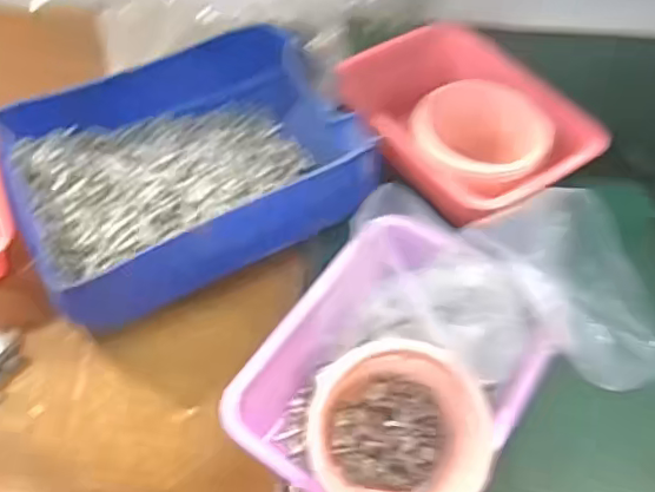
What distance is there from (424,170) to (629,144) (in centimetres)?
66.8

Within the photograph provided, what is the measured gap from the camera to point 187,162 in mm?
846

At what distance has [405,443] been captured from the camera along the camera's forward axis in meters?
0.60

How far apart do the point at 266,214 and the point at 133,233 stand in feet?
0.54

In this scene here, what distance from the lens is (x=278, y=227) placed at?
28.28 inches

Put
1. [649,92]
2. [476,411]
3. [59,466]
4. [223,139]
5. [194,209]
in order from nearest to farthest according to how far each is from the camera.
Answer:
[476,411], [59,466], [194,209], [223,139], [649,92]

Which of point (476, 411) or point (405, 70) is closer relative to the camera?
point (476, 411)

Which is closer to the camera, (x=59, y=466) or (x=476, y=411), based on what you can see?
(x=476, y=411)

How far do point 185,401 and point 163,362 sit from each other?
53mm

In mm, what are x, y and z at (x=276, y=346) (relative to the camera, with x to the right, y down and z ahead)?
(-50, 97, 651)

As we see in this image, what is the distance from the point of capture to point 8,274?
2.522 ft

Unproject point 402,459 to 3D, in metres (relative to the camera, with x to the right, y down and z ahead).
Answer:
(0.066, 0.190, 0.599)

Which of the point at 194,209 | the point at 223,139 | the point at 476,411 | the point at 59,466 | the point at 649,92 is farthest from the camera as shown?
the point at 649,92

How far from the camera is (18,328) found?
0.73 m

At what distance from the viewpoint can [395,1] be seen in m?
1.01

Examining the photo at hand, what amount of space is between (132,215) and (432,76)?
0.44 metres

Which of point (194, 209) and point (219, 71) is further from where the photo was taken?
point (219, 71)

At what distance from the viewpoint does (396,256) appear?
684mm

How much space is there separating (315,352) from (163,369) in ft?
0.55

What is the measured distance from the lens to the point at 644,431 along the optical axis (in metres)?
0.69

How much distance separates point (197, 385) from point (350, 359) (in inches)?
8.59

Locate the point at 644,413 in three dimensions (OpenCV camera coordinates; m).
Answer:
(0.323, 0.171, 0.699)

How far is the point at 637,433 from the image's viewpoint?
695 mm
